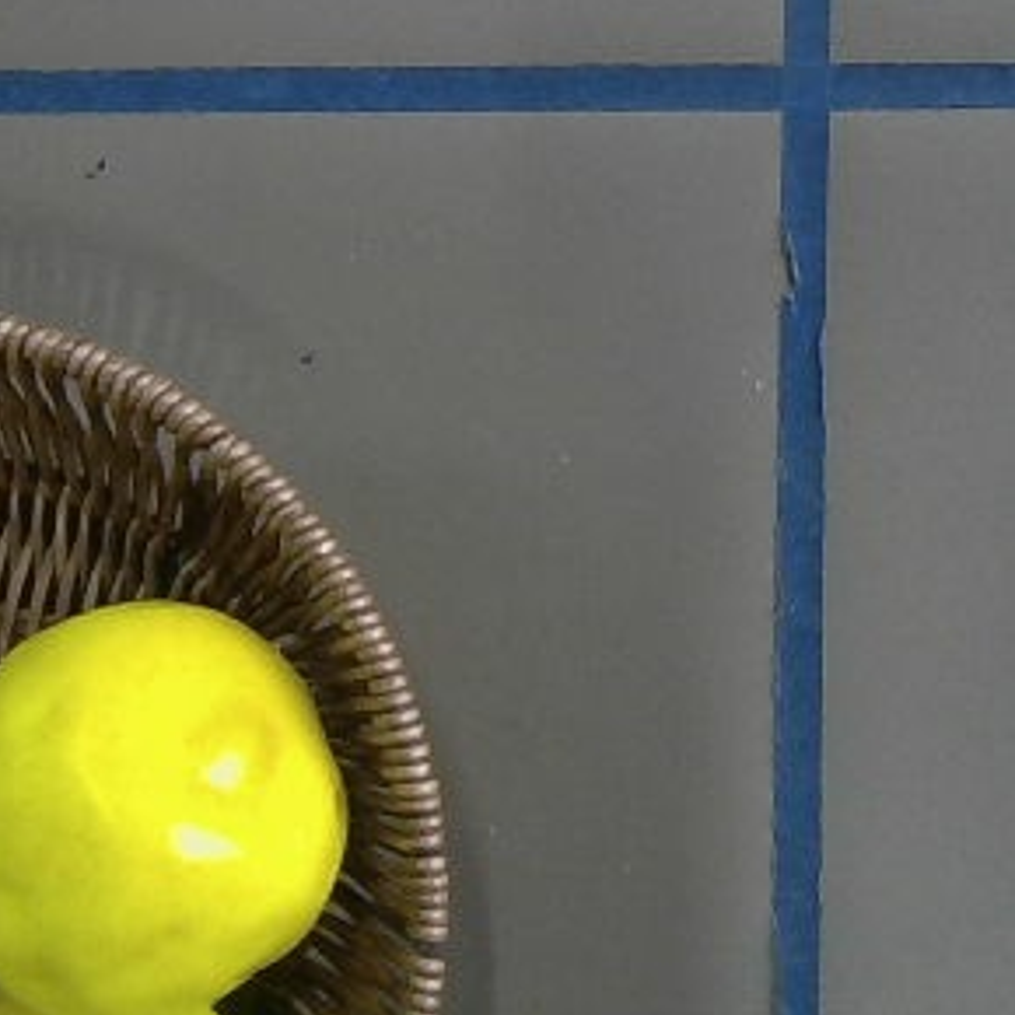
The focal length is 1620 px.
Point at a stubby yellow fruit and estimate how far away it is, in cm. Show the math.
Position in the image: (134, 841)
Edges: (15, 651), (243, 974)
Size in the image = √((243 - 15)² + (974 - 651)²) = 395 px
Actual size ≈ 7.1 cm
Depth = focal length · actual size / size in the image = 1620 · 7.1 / 395 = 29.1 cm
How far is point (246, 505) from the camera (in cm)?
31.7
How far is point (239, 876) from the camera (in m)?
0.285
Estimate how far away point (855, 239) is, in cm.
34.8
